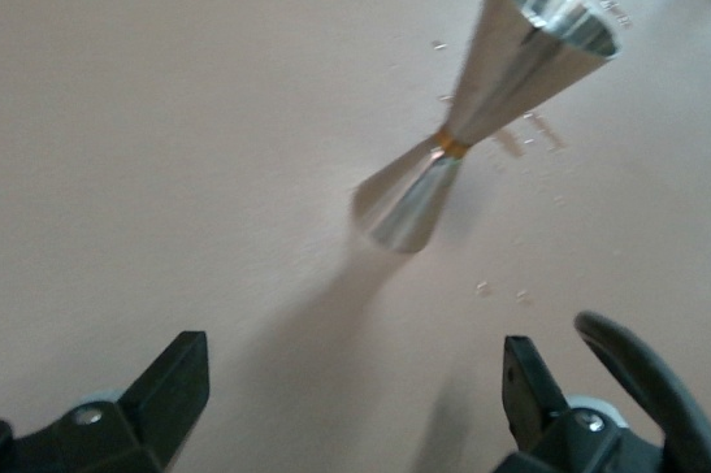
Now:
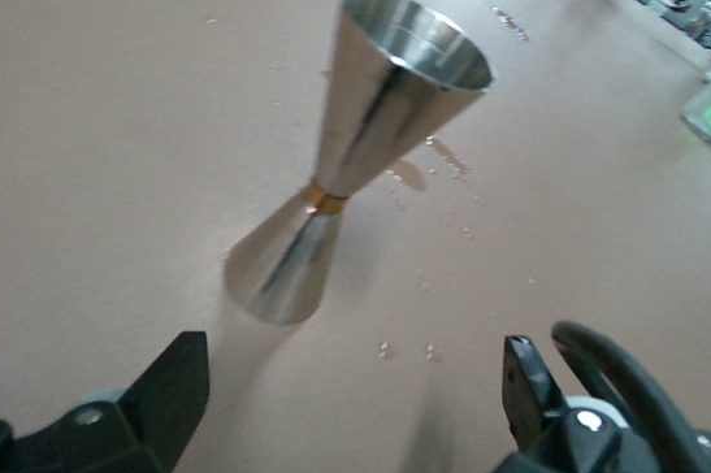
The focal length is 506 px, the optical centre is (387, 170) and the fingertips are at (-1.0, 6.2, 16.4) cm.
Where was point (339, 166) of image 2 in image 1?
[472, 115]
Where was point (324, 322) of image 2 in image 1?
[431, 258]
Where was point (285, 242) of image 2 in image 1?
[410, 180]
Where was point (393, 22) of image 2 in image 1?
out of view
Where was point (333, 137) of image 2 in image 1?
[469, 88]
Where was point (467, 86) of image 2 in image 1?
[596, 52]
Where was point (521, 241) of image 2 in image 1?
[610, 215]
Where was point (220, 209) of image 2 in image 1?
[348, 152]
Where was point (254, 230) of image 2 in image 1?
[381, 169]
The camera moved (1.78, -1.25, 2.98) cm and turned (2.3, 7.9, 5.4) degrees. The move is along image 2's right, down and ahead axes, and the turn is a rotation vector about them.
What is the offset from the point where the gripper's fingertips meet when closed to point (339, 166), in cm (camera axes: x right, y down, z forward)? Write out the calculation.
Match in image 1: (472, 115)
Lens distortion: small
Corrected for the turn = (472, 115) rotated by (-2.3, -7.9, -5.4) degrees = (397, 132)
Disparity in x = 397 - 339 = 58 px
Pixels from centre = 397 - 387 = 10 px
Depth = (focal length * move right - pixels from centre * move ahead) / disparity = (506 * 1.78 - 10 * 2.98) / 58 = (900.68 - 29.8) / 58 = 870.88 / 58 = 15.0 cm
Right of the camera = (x - centre x) * depth / focal length = (339 - 387) * 15.0 / 506 = -1.4 cm
Down from the camera = (y - centre y) * depth / focal length = (166 - 170) * 15.0 / 506 = -0.1 cm
From the fingertips = (right, down, depth) - fingertips = (-1.4, -0.1, 15.0) - (-1.0, 6.2, 16.4) = (-0.4, -6.3, -1.4) cm
Between the fingers? no
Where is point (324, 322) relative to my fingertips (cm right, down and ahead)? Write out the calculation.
Match in image 1: (431, 258)
Lens distortion: small
Corrected for the turn = (431, 258) rotated by (-2.3, -7.9, -5.4) degrees = (370, 277)
Disparity in x = 370 - 324 = 46 px
Pixels from centre = 370 - 387 = -17 px
Depth = (focal length * move right - pixels from centre * move ahead) / disparity = (506 * 1.78 - (-17) * 2.98) / 46 = (900.68 - (-50.66)) / 46 = 951.34 / 46 = 20.7 cm
Right of the camera = (x - centre x) * depth / focal length = (324 - 387) * 20.7 / 506 = -2.6 cm
Down from the camera = (y - centre y) * depth / focal length = (322 - 170) * 20.7 / 506 = 6.2 cm
From the fingertips = (right, down, depth) - fingertips = (-2.6, 6.2, 20.7) - (-1.0, 6.2, 16.4) = (-1.6, 0.0, 4.3) cm
Between the fingers? no
